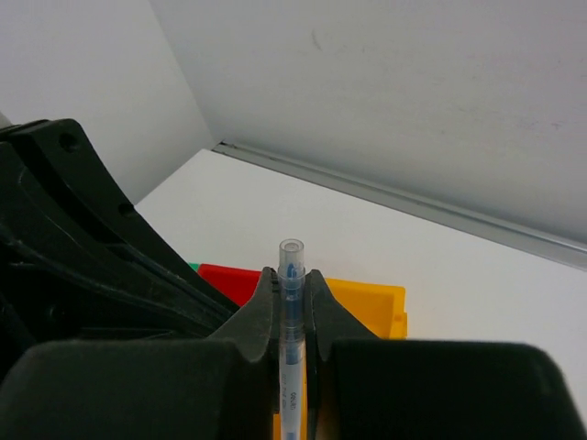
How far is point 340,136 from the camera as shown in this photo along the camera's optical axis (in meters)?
0.605

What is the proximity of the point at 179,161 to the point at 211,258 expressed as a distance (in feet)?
1.315

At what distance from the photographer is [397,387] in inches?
1.25

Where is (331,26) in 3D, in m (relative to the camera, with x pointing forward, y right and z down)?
(0.477, 0.045, -0.262)

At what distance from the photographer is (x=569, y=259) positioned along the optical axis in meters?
0.414

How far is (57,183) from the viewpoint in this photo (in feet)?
0.408

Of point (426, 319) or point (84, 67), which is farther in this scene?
point (84, 67)

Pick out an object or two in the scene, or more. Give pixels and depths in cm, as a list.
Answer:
- yellow bin [367,307]: 37.6 cm

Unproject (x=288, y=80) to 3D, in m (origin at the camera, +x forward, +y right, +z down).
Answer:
(0.596, -0.016, -0.236)

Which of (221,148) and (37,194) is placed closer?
(37,194)

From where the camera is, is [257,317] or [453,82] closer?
[257,317]

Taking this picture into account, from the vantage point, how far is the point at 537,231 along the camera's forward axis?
0.461m

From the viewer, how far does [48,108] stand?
0.617m

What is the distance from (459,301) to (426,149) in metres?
0.220

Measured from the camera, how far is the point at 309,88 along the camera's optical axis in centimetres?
57.8

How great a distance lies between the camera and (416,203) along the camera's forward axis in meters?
0.544

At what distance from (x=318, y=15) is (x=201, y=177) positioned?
0.364 m

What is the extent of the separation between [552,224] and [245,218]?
17.08 inches
